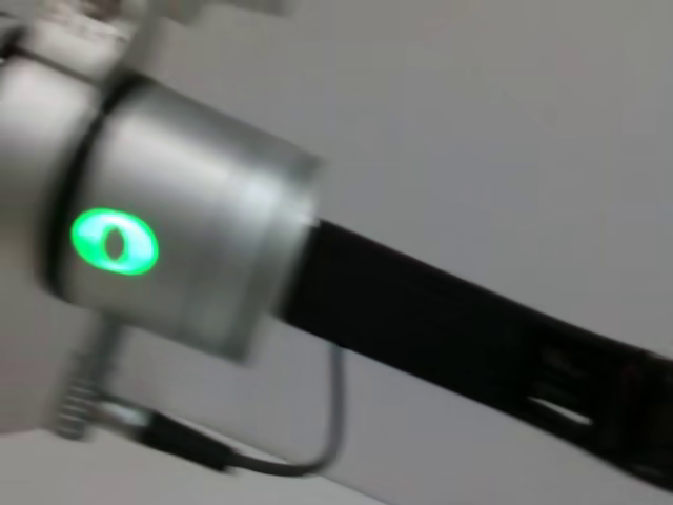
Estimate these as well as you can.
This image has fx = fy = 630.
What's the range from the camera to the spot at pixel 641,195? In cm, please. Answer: 43.2 cm, roughly.
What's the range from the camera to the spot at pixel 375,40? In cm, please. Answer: 57.3 cm, roughly.
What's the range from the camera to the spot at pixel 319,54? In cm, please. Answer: 61.5 cm, roughly.
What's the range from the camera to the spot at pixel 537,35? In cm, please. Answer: 48.1 cm, roughly.
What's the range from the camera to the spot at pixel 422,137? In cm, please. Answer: 54.2 cm, roughly.
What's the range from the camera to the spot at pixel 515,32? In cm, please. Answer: 49.2 cm, roughly.
